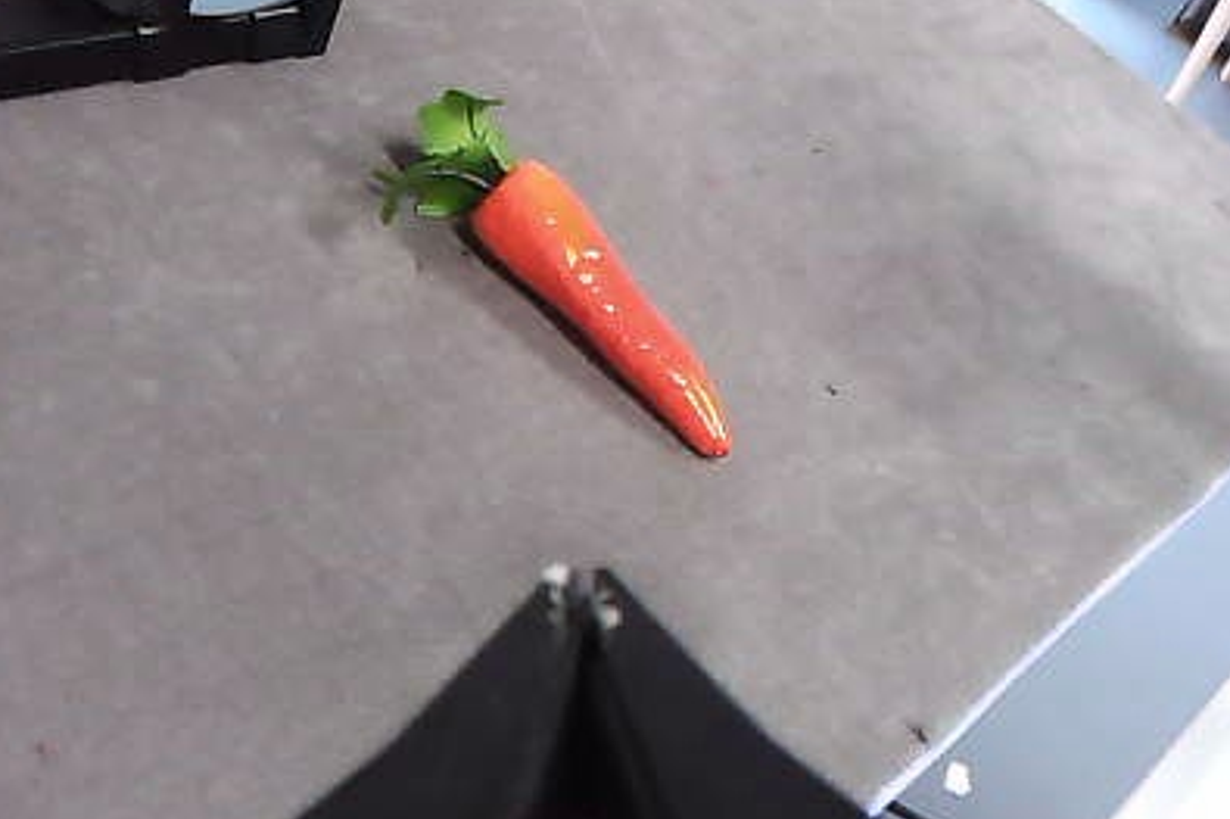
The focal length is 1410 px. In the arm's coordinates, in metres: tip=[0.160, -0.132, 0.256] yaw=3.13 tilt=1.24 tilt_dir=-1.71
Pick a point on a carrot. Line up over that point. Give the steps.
Carrot: at (518, 207)
Going straight down, the gripper lands: below the picture
Error right in the picture ≈ 0.055 m
Error up in the picture ≈ 0.381 m
Picture right, in the arm's axes = (cos(yaw), sin(yaw)) = (cos(3.13), sin(3.13)) = (-1.000, 0.012)
Picture up, in the arm's axes = (-sin(yaw), cos(yaw)) = (-0.012, -1.000)
Move = error right × picture right + error up × picture up = 0.055 × (-1.000, 0.012) + 0.381 × (-0.012, -1.000) = (-0.060, -0.380) m
New position = tip + move = (0.160, -0.132) + (-0.060, -0.380) = (0.100, -0.512) m
Length of the move = √((-0.060)² + (-0.380)²) = 0.385 m
Lined up already (within 0.02 m)? 0.385 ≥ 0.02, so no
